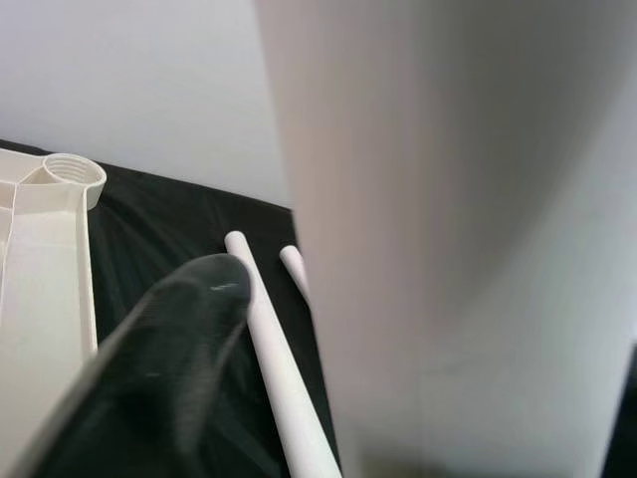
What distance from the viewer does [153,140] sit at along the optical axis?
18.64 inches

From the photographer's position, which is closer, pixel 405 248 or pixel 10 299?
pixel 405 248

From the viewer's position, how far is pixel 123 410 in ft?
0.251

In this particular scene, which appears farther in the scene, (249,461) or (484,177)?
(249,461)

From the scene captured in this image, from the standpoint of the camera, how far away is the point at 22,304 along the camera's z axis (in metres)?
0.341

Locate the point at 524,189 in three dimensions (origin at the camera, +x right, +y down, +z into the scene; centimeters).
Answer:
(1.8, -0.4, 3.6)

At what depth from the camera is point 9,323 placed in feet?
1.066

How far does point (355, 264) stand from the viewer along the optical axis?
45 mm

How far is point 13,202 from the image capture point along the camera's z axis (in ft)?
1.399

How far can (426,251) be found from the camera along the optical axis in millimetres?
41

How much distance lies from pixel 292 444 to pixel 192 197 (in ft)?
1.116

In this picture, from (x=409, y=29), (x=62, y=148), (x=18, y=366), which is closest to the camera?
(x=409, y=29)

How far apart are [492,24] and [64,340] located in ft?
1.292

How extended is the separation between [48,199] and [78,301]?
0.150m

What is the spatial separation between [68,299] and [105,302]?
4.9cm

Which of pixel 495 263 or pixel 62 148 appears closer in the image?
pixel 495 263

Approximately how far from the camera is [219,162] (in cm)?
53.9

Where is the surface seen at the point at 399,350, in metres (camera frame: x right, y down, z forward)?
(0.008, 0.012, 0.042)

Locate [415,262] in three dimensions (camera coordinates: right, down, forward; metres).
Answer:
(0.010, 0.002, 0.042)

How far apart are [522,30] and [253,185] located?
57.9cm

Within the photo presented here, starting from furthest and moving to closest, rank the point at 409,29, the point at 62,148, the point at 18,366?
the point at 62,148 > the point at 18,366 > the point at 409,29

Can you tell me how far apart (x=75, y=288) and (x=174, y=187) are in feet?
0.638

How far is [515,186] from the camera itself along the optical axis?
1.42 inches
